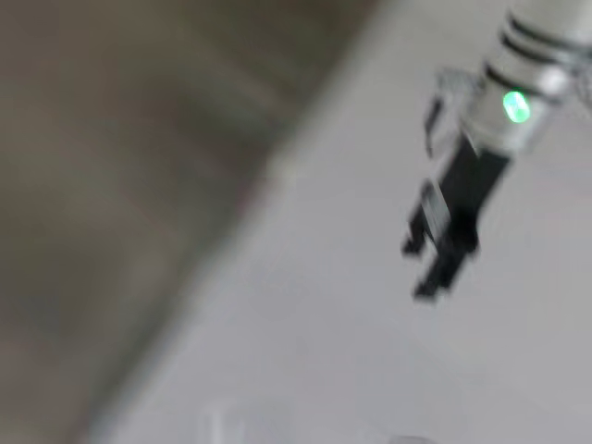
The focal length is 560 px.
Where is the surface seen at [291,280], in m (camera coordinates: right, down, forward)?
(-0.010, 0.056, 0.548)

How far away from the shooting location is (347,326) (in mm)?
536

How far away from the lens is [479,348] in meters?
0.560

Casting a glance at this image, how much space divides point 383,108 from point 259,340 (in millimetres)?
326

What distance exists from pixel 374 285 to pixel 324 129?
0.647ft

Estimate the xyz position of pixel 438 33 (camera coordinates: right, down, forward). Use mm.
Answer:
(177, -246, 731)

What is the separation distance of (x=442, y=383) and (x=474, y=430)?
4.7 centimetres

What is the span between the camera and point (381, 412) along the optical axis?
50.0cm

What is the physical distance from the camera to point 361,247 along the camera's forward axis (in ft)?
1.933

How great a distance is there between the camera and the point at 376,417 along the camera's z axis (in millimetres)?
497

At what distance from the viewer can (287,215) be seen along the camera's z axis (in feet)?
1.918

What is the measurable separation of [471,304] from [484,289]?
1.02 inches

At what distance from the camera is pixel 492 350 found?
0.562 meters

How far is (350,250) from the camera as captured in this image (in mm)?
583

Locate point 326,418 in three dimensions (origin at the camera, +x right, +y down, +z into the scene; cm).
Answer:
(2.1, 17.0, 49.0)

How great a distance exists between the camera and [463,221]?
0.426m

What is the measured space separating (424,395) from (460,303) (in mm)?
111

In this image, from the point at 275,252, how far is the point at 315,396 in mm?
145
